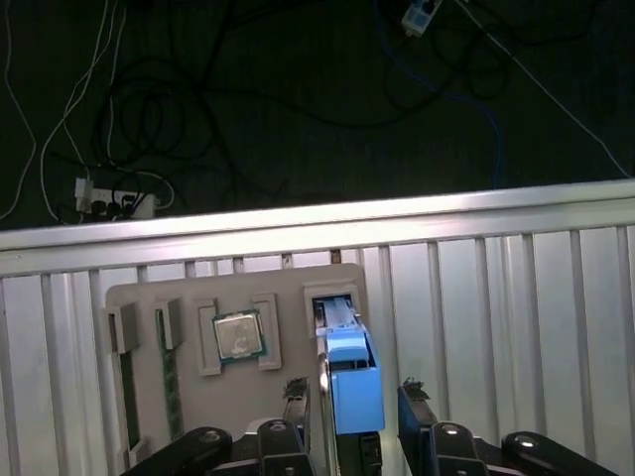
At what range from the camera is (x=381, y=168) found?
3.719ft

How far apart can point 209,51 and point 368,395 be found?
3.904ft

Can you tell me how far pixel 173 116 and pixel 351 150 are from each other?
0.526 metres

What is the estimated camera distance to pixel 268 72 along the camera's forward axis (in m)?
1.125

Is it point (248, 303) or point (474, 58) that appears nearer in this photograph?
point (248, 303)

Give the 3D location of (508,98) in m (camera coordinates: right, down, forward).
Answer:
(0.558, -0.420, 1.135)

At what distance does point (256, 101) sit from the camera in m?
1.127

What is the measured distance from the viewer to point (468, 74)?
113.3 cm

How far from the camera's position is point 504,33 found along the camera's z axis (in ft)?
3.714

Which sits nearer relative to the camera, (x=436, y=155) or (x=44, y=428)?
(x=44, y=428)

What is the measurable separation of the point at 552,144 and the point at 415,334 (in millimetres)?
1083

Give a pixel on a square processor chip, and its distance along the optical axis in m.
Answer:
(239,335), 0.301 m

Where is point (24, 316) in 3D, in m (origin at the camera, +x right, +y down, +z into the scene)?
(-0.239, 0.060, 0.316)

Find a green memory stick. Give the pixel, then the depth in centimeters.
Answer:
(171, 393), 29.7 centimeters

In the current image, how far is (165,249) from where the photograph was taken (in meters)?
0.319

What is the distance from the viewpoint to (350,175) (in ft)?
3.716

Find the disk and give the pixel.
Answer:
(352,382)

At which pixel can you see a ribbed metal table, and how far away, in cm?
(496,298), 32.1 cm

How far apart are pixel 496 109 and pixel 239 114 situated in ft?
2.449

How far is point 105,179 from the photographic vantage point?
1141 millimetres

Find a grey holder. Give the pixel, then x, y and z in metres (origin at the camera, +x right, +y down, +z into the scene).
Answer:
(228, 298), at (-0.070, 0.044, 0.310)
